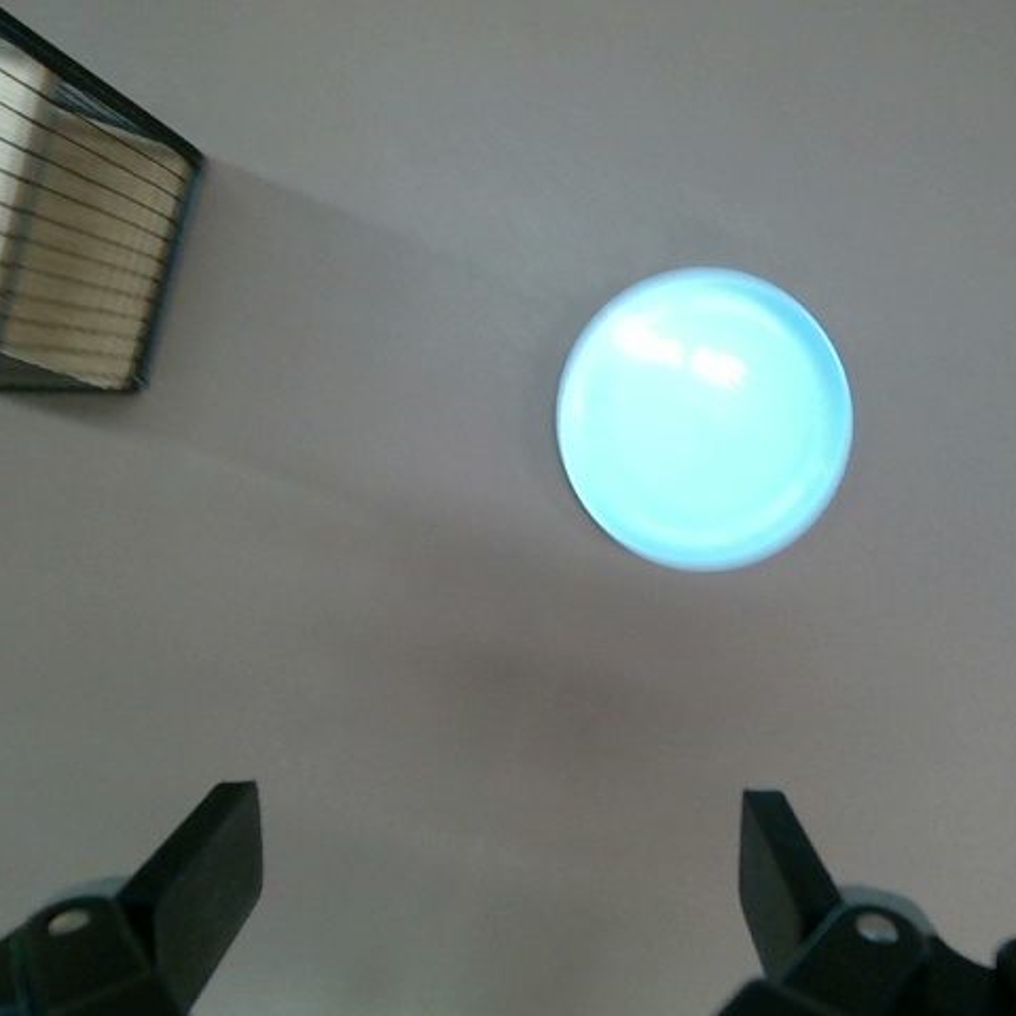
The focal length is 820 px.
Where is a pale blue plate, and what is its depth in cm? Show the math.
Location: (705, 407)
Opposite edges: (704, 269), (704, 568)
Size in the image = 568 − 269 = 299 px
True size ≈ 19.0 cm
Depth = focal length × true size / size in the image = 820 × 19.0 / 299 = 52.1 cm
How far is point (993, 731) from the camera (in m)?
0.563
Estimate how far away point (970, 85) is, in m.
0.505
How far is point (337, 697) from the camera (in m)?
0.558
